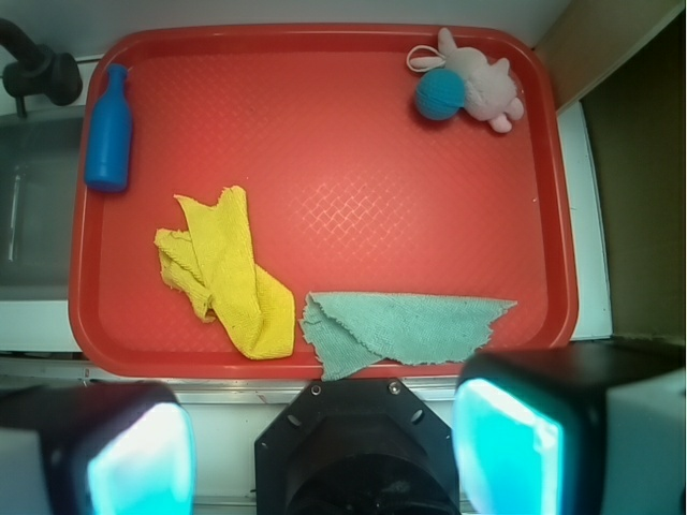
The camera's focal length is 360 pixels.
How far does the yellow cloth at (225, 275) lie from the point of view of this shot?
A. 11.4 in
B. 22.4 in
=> A
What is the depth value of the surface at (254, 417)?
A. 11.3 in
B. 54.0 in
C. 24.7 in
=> A
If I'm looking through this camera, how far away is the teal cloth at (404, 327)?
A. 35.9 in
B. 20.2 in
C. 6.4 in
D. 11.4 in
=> D
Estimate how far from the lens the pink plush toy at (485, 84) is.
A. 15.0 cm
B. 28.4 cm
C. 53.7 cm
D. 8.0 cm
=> B
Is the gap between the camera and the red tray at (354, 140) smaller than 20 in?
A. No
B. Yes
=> B
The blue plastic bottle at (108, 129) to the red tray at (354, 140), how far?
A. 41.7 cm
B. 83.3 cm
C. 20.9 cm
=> C
